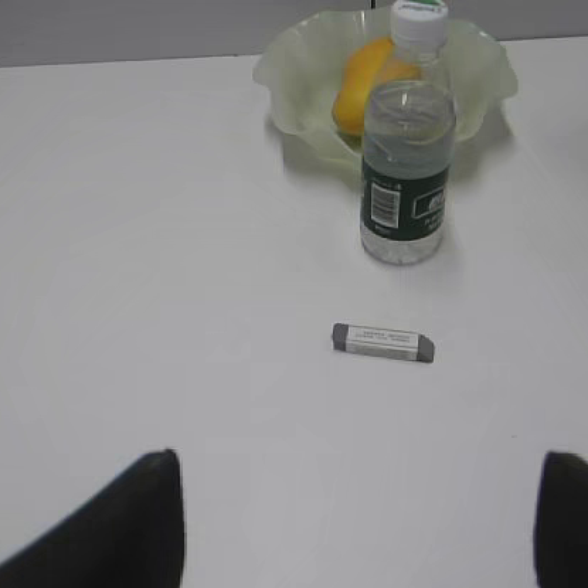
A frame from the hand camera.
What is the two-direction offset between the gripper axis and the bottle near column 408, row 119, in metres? Right 0.035 metres / up 0.035 metres
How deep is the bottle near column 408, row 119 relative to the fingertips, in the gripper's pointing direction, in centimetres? 32.7 centimetres
